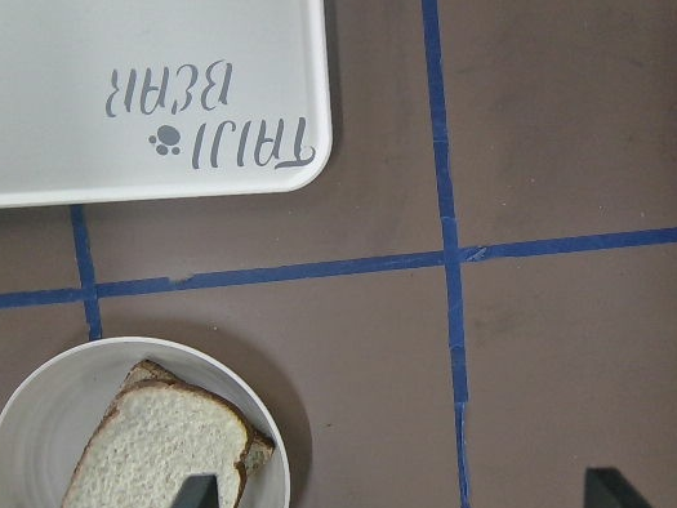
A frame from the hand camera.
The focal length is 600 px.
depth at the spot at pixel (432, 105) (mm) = 389
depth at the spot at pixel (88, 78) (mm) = 393
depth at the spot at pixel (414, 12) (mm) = 384
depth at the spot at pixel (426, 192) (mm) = 395
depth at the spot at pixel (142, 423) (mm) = 388
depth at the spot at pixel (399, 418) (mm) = 411
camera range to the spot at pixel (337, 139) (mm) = 394
